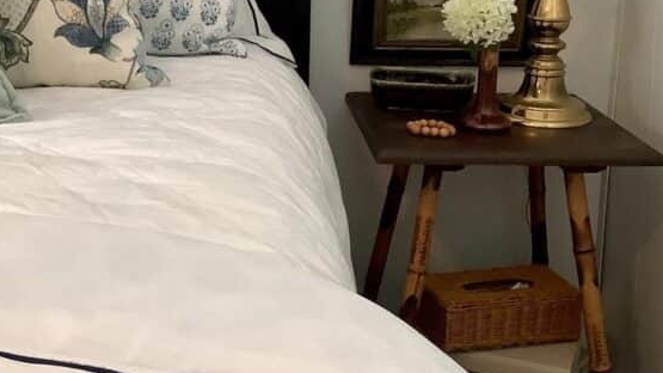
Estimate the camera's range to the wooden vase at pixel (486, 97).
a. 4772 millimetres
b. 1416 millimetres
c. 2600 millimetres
c
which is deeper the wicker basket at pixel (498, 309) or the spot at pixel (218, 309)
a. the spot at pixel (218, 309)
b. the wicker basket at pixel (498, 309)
b
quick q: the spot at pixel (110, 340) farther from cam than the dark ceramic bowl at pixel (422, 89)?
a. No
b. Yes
a
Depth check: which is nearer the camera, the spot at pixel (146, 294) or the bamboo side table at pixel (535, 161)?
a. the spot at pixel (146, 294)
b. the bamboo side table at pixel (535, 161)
a
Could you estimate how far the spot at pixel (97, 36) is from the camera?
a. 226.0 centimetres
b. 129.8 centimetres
a
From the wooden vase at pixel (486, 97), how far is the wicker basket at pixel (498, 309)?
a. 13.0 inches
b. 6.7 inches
a
